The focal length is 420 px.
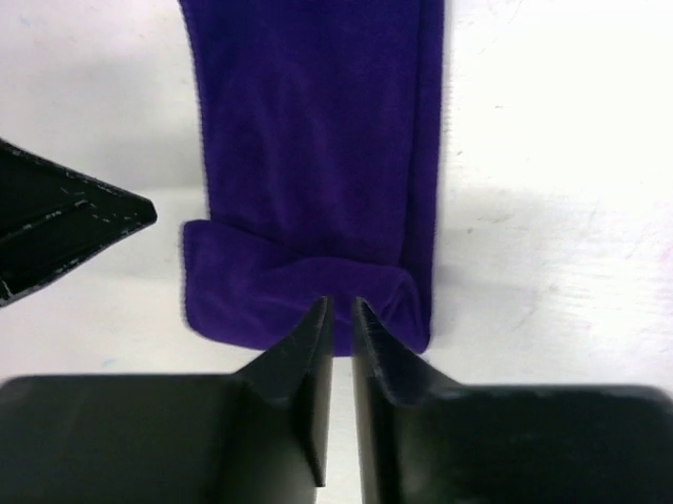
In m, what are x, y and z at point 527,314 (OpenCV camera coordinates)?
(0.100, 0.031, 0.225)

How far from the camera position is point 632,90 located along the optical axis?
0.623 ft

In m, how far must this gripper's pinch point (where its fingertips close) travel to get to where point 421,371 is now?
0.067

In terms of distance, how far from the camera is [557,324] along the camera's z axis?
0.723 ft

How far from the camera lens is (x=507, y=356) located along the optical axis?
9.16 inches

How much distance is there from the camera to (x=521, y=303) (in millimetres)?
225

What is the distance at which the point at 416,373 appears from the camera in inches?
3.25

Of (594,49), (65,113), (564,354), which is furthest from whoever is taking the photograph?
(65,113)

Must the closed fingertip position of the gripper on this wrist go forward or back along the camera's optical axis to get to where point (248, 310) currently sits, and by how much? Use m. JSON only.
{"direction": "forward", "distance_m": 0.078}

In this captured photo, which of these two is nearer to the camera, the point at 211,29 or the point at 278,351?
the point at 278,351

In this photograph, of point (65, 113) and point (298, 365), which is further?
point (65, 113)

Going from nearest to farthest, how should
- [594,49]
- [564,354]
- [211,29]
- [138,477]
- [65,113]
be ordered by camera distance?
[138,477], [594,49], [564,354], [211,29], [65,113]

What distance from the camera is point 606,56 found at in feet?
0.625

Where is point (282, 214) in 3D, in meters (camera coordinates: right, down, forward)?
(-0.038, -0.027, 0.250)

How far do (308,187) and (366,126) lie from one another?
4.8 centimetres

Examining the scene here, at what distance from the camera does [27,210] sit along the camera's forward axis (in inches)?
6.78

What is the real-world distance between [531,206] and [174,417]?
0.707 ft

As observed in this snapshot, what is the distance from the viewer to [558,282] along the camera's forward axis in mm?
216

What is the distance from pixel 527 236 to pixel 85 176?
0.722 ft

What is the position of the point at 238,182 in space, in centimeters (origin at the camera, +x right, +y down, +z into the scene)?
(-6.6, -4.8, 25.7)

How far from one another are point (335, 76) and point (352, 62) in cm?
1.2

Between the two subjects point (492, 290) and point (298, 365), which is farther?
point (492, 290)

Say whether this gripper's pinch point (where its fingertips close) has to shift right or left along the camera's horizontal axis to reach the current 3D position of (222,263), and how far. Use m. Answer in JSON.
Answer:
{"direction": "left", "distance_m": 0.069}

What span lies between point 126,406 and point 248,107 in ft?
0.790

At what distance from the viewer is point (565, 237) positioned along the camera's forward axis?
0.211 m

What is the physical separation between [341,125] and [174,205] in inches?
5.35

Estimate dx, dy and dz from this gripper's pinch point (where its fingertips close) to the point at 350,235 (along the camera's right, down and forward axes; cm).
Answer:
(0.5, -3.1, 8.8)
